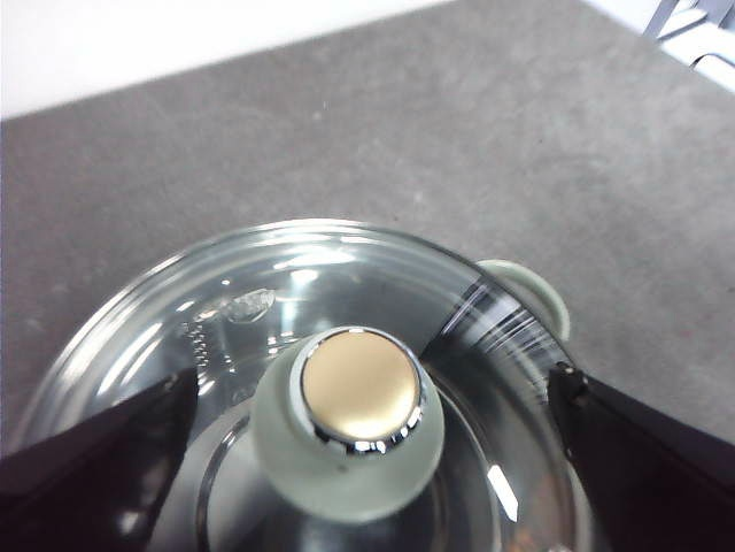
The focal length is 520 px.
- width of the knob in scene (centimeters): 7
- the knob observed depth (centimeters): 17
